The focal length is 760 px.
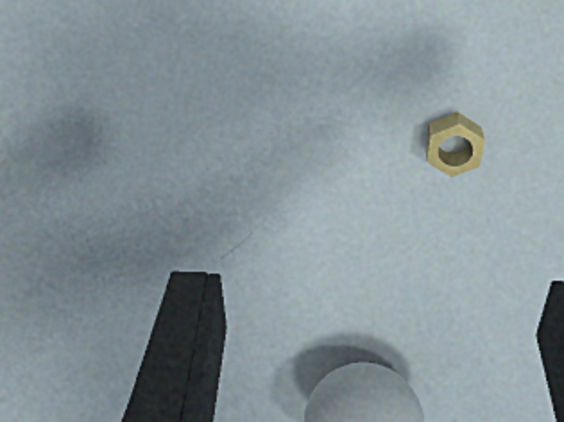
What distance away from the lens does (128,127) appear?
0.794 ft

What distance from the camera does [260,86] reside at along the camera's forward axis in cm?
22.9

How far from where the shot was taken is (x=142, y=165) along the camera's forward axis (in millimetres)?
249

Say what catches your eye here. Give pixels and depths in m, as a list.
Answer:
- nut (461, 158): 0.230 m

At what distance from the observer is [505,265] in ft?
0.84

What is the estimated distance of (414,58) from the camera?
0.716 feet

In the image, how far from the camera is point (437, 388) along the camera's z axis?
11.46 inches

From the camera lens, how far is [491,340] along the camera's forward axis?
275mm

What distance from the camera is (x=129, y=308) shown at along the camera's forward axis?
11.22 inches
